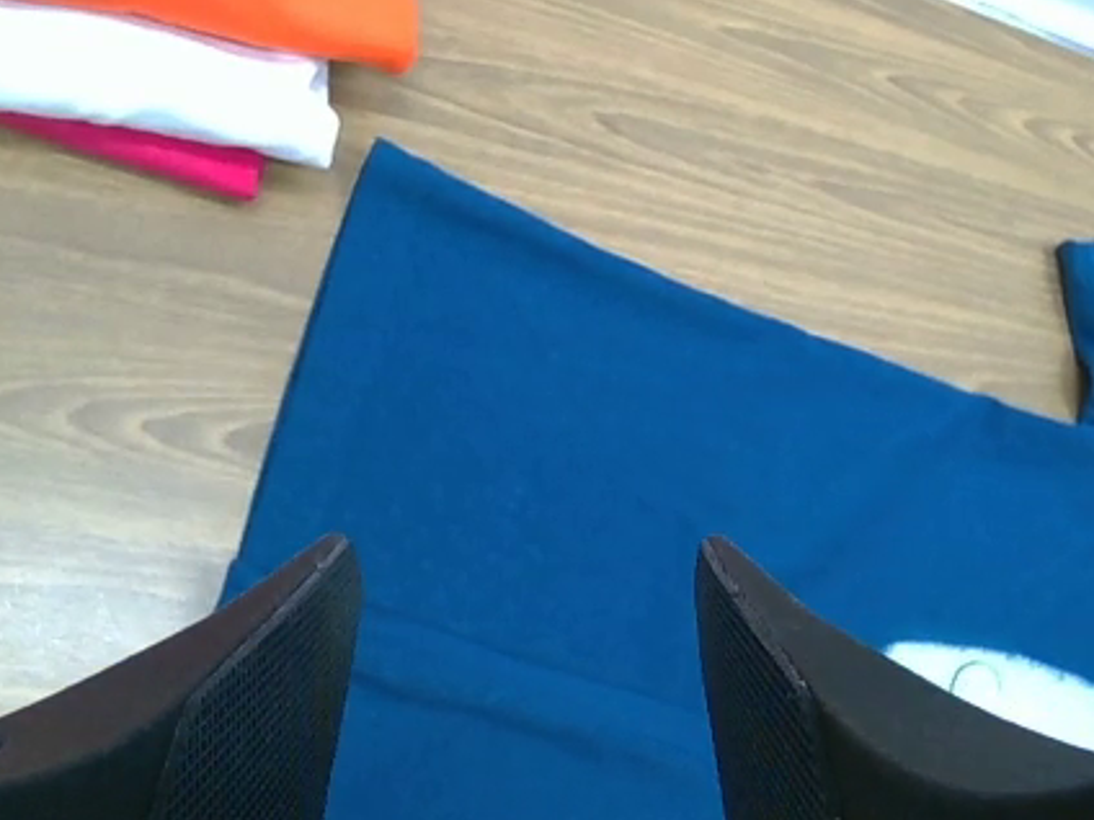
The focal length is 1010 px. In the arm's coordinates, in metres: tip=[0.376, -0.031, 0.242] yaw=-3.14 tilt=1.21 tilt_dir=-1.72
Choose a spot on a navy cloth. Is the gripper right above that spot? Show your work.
Navy cloth: at (525, 416)
Spot straight below the gripper: (313, 668)
Offset right in the picture ≈ 0.074 m
Offset up in the picture ≈ 0.100 m
Picture right, in the arm's axes = (cos(yaw), sin(yaw)) = (cos(-3.14), sin(-3.14)) = (-1.000, -0.002)
Picture up, in the arm's axes = (-sin(yaw), cos(yaw)) = (0.002, -1.000)
Move = offset right × picture right + offset up × picture up = 0.074 × (-1.000, -0.002) + 0.100 × (0.002, -1.000) = (-0.074, -0.100) m
Goal = tip + move = (0.376, -0.031) + (-0.074, -0.100) = (0.302, -0.131) m
Length of the move = √((-0.074)² + (-0.100)²) = 0.124 m
Lined up (within 0.02 m)? 0.124 ≥ 0.02, so no
